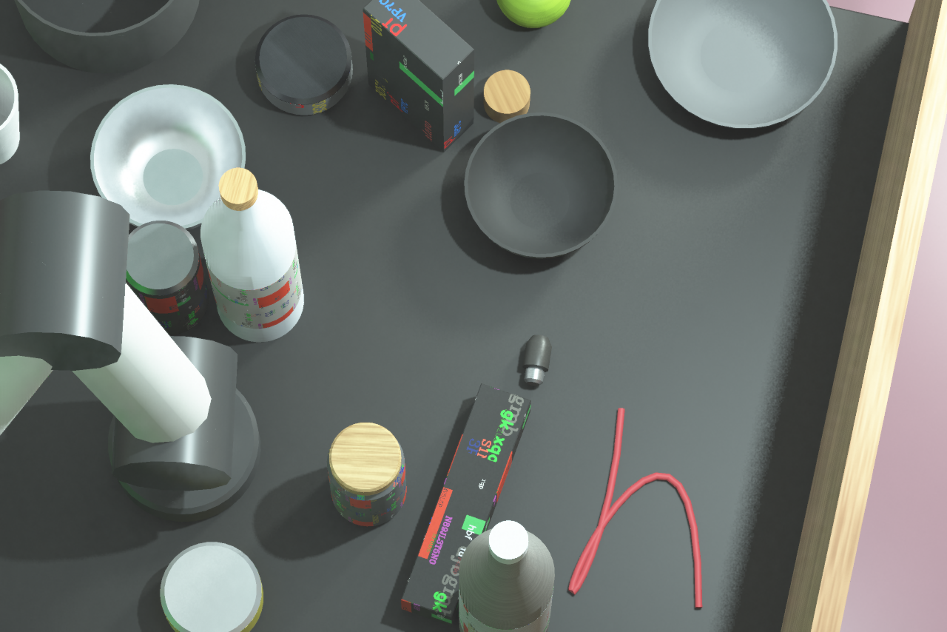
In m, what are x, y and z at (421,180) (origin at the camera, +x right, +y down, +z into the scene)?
(-0.046, -0.119, 2.937)

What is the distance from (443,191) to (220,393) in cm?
32.2

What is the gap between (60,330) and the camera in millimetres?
2354

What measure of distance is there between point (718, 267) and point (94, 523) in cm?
58.3

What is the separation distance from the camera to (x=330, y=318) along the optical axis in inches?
114.17

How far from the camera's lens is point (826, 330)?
2.898 meters

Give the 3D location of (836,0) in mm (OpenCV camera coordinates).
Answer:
(395, -343, 3638)

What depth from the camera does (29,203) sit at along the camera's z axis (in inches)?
93.92

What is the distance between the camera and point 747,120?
2.929 meters

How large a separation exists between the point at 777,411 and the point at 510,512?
247 mm

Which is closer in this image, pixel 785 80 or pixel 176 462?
pixel 176 462

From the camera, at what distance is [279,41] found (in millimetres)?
2938

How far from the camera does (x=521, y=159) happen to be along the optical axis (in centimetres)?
293.4

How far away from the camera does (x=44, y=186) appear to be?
115.54 inches

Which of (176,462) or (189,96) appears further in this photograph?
(189,96)

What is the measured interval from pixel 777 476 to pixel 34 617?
642mm

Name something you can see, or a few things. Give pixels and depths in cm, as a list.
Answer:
- box (465,501): 281.3 cm
- bottle (505,582): 259.4 cm

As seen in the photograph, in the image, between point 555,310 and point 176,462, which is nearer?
point 176,462
